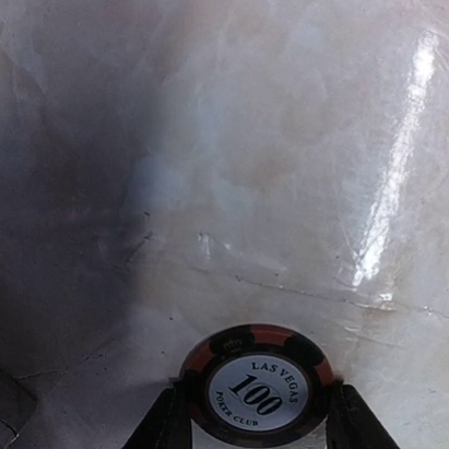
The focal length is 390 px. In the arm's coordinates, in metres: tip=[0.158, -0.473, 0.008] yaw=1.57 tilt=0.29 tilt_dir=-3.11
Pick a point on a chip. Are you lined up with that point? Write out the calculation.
Chip: at (257, 379)
Going straight down, the gripper lands at: (257, 404)
Gap right in the picture ≈ 0.000 m
Gap up in the picture ≈ 0.009 m
Picture right, in the arm's axes = (cos(yaw), sin(yaw)) = (cos(1.57), sin(1.57)) = (0.001, 1.000)
Picture up, in the arm's axes = (-sin(yaw), cos(yaw)) = (-1.000, 0.001)
Move = gap right × picture right + gap up × picture up = 0.000 × (0.001, 1.000) + 0.009 × (-1.000, 0.001) = (-0.009, 0.000) m
Target = tip + move = (0.158, -0.473) + (-0.009, 0.000) = (0.149, -0.473) m
Distance to move = √((-0.009)² + 0.000²) = 0.009 m
Lined up (within 0.02 m)? 0.009 < 0.02, so yes
